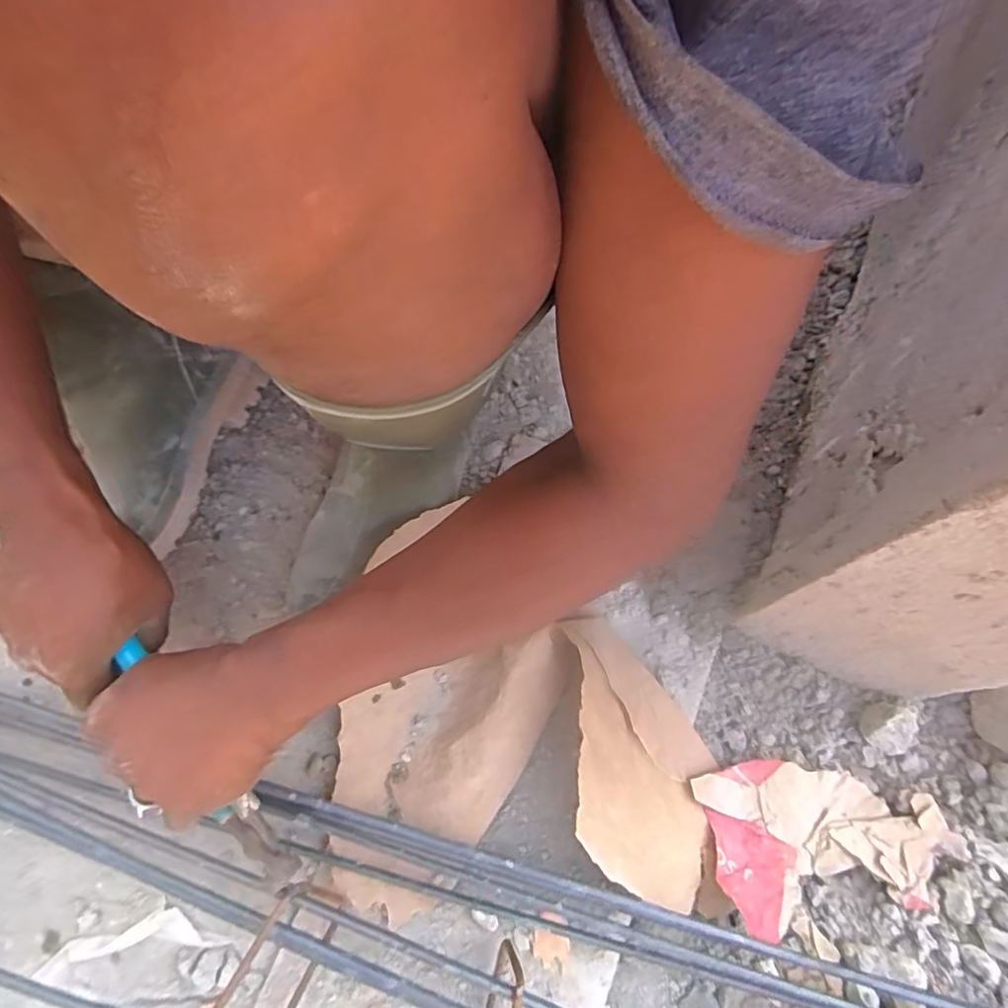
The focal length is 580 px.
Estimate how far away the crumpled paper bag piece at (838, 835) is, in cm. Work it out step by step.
Opposite edges: (714, 851), (969, 851)
Actual size ≈ 17.8 cm
Size in the image = 969 - 714 = 255 px
Distance from the camera = focal length * actual size / size in the image = 580 * 17.8 / 255 = 40.5 cm
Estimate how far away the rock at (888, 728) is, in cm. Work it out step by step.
Opposite edges: (857, 727), (919, 727)
Actual size ≈ 4.7 cm
Size in the image = 919 - 857 = 62 px
Distance from the camera = focal length * actual size / size in the image = 580 * 4.7 / 62 = 44.0 cm
